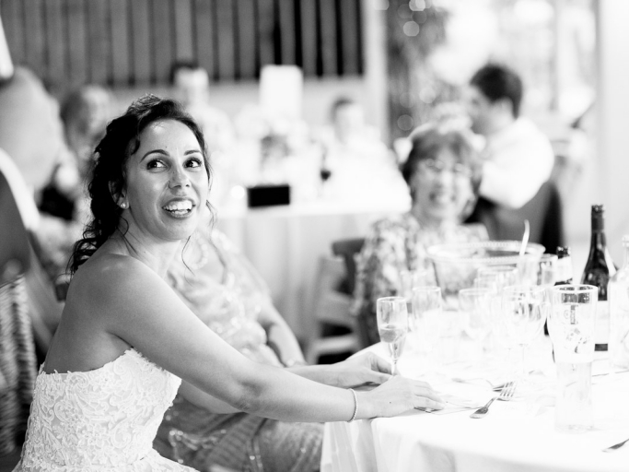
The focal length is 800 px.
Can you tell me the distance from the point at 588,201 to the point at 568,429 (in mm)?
7707

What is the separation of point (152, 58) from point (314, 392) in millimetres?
8078

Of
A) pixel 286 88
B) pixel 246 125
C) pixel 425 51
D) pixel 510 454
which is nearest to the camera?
pixel 510 454

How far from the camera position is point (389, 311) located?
1608 millimetres

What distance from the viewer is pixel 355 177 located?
5.14m

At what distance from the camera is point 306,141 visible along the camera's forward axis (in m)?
5.49

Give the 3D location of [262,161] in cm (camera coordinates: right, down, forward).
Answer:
(-33, -47, 508)

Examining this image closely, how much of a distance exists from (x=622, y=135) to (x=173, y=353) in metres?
5.16

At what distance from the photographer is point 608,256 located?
1946mm

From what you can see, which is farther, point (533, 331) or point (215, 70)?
point (215, 70)

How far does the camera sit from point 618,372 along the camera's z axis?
167 centimetres

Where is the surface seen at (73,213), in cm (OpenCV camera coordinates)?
(-141, -13, 467)

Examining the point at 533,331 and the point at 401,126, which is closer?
the point at 533,331

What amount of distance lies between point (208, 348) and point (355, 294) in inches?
53.2

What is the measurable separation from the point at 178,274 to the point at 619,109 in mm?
4503

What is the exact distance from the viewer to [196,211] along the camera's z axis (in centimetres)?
161

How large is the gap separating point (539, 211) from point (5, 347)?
2.98m

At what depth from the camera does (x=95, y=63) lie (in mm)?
8925

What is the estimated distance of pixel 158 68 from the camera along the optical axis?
355 inches

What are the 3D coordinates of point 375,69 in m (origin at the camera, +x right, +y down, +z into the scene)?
(0.69, -1.88, 9.10)

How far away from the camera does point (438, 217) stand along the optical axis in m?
2.80

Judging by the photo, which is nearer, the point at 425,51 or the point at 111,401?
the point at 111,401

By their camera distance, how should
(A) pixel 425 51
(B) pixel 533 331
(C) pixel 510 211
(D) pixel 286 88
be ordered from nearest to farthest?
1. (B) pixel 533 331
2. (C) pixel 510 211
3. (D) pixel 286 88
4. (A) pixel 425 51
